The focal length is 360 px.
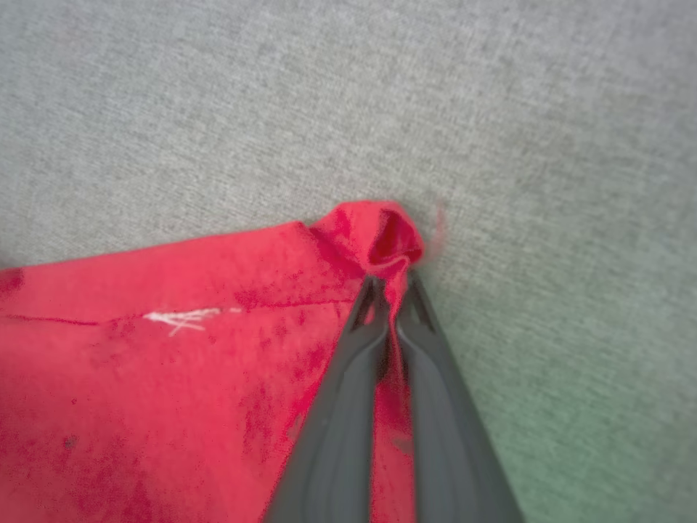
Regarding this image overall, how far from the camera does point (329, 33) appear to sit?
0.322 feet

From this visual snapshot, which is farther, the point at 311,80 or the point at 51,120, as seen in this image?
the point at 51,120

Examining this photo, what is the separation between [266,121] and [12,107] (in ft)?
0.33

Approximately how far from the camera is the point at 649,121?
0.08m

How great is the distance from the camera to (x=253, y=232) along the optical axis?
10.4 cm

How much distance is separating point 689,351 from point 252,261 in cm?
11.4

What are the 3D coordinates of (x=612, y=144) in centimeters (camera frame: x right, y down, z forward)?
(6.4, -2.9, 7.9)

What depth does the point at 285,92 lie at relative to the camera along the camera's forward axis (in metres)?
0.10

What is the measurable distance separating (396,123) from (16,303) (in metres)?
0.14

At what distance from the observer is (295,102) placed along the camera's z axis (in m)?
0.10

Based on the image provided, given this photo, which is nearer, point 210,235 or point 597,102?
point 597,102

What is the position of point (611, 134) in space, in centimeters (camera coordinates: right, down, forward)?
(6.4, -3.1, 7.9)

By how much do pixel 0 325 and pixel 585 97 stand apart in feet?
0.64

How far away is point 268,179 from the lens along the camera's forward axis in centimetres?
10.4

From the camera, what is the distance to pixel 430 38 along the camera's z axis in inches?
3.56

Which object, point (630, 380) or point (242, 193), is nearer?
point (630, 380)

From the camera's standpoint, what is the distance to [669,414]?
0.08 metres
